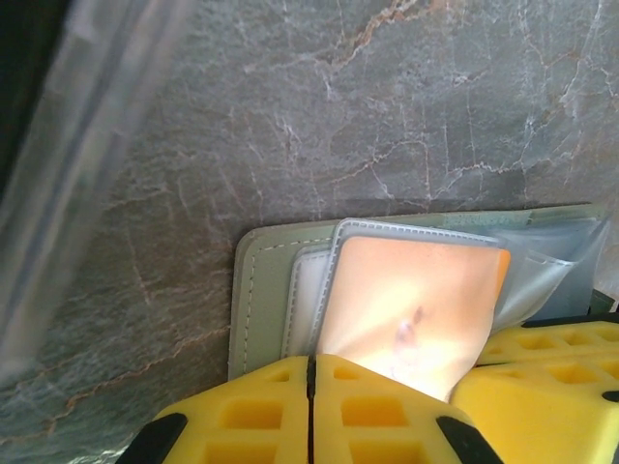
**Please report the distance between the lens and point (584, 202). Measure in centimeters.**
15.0 centimeters.

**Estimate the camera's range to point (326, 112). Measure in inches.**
3.0 inches.

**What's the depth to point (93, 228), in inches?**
2.4 inches.

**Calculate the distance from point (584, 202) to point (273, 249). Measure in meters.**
0.139 meters.

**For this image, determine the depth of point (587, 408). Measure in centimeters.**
9.1 centimeters.

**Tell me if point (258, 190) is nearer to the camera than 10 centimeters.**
Yes.

